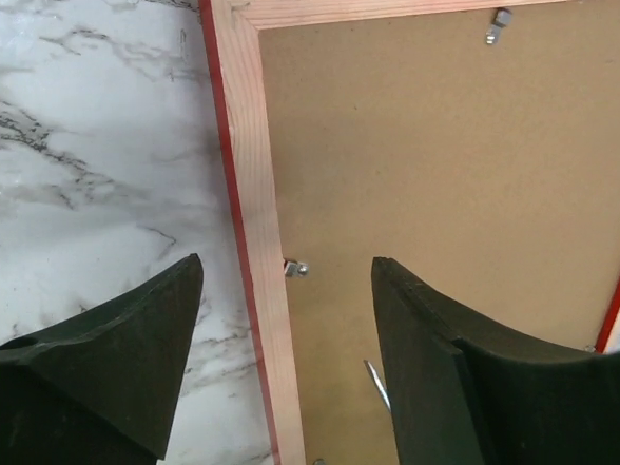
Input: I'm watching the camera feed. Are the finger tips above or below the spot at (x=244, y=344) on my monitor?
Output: The finger tips appear above the spot at (x=244, y=344) in the frame.
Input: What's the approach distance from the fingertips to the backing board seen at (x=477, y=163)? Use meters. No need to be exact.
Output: 0.09 meters from the fingertips.
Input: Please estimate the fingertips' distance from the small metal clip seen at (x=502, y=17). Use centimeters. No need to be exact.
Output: The small metal clip seen at (x=502, y=17) is 16 centimeters away.
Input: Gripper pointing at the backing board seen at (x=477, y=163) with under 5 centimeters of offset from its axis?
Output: No
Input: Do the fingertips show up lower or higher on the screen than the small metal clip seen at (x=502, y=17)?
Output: The fingertips are lower in the picture.
